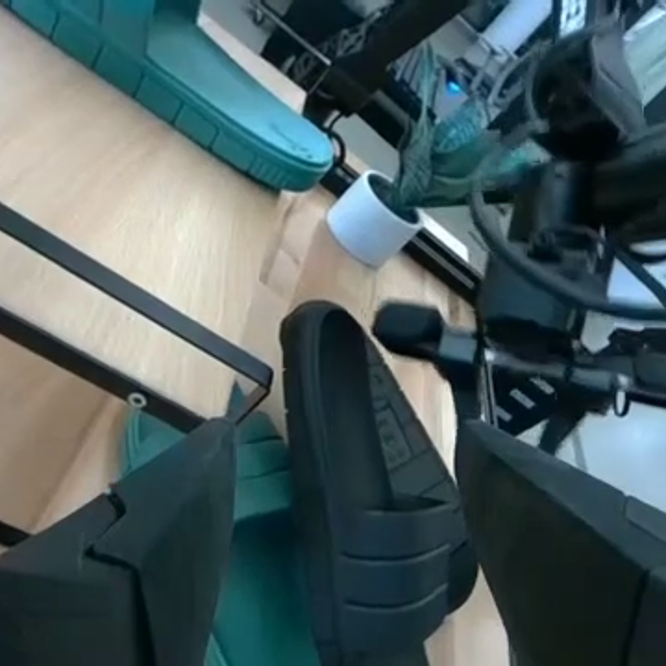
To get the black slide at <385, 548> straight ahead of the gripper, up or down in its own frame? down
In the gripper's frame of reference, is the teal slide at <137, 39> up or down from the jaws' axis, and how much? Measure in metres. 0.10 m up
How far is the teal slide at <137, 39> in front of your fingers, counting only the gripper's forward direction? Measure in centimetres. 28 cm
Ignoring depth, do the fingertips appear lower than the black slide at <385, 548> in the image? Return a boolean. false
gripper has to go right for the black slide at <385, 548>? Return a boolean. true
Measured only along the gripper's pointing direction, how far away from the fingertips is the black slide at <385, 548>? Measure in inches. 7 in
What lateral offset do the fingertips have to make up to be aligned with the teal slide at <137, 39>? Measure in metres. 0.10 m left
